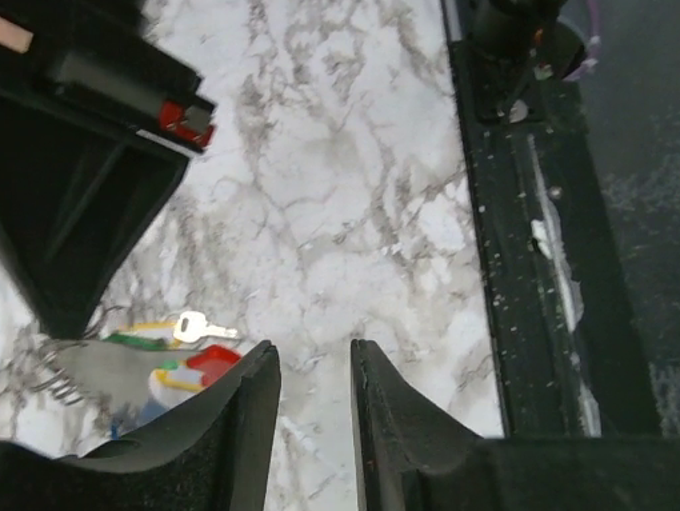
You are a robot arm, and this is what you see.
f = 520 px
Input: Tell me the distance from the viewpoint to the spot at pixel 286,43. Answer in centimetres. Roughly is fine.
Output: The range from the camera to the spot at pixel 286,43 is 56cm.
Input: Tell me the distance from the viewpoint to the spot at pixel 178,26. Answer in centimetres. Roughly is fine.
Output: The range from the camera to the spot at pixel 178,26 is 56cm.
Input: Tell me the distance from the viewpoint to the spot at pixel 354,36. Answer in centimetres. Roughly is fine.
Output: The range from the camera to the spot at pixel 354,36 is 57cm.
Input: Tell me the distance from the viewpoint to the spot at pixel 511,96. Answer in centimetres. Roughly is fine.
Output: The range from the camera to the spot at pixel 511,96 is 53cm.
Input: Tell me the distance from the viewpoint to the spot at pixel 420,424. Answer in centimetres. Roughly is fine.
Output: The range from the camera to the spot at pixel 420,424 is 8cm.
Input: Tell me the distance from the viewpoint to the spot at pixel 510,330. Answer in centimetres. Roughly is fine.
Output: The range from the camera to the spot at pixel 510,330 is 44cm.
